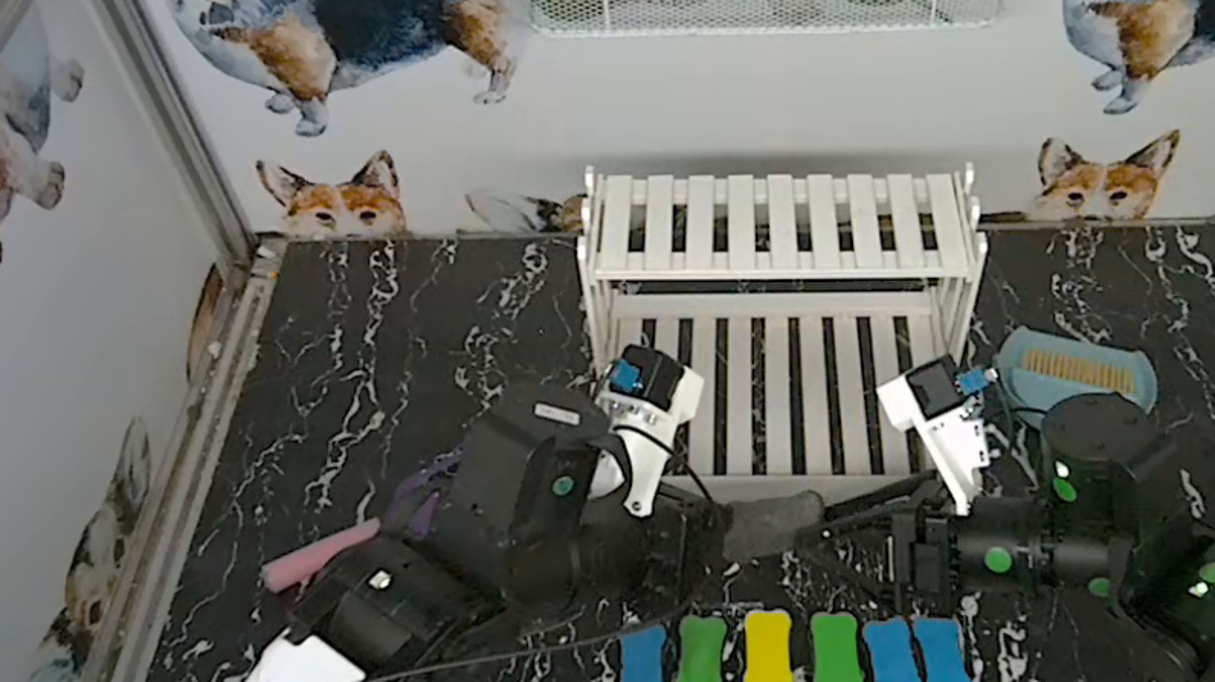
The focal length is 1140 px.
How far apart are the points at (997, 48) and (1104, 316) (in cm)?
29.4
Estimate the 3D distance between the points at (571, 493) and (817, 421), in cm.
39.0
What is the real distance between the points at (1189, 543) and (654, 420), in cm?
31.2
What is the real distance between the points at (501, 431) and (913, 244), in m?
0.404
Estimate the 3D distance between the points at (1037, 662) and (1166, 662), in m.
0.346
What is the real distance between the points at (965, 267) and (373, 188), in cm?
69.6
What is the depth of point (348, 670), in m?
0.491
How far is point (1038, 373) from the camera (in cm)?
110.7
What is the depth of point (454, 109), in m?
1.144
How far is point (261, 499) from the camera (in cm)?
103.8
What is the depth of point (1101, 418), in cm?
62.3
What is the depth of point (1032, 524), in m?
0.665
